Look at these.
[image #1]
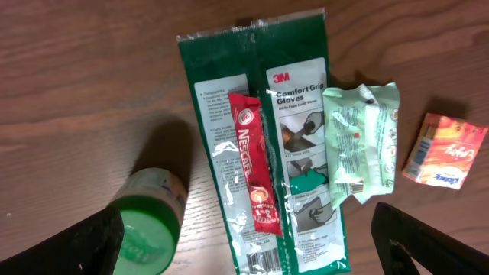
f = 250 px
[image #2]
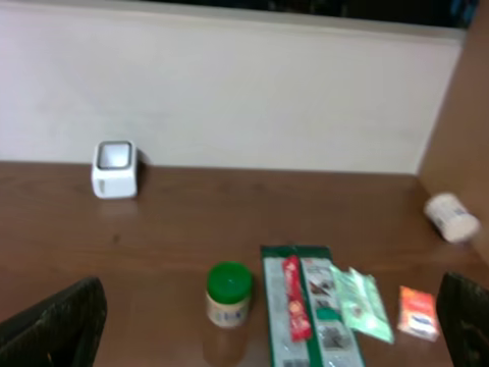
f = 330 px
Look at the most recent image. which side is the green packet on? right
